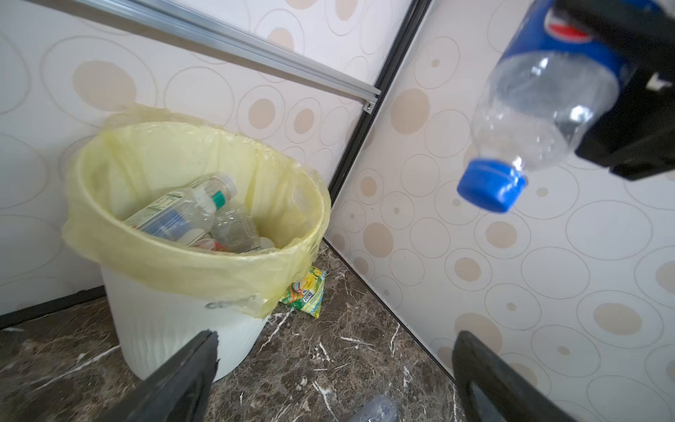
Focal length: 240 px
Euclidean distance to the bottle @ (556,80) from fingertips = 0.158 meters
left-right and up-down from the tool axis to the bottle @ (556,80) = 0.111 meters to the right; 0.090 meters up
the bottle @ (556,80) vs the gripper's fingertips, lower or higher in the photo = higher
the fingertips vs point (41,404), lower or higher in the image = higher
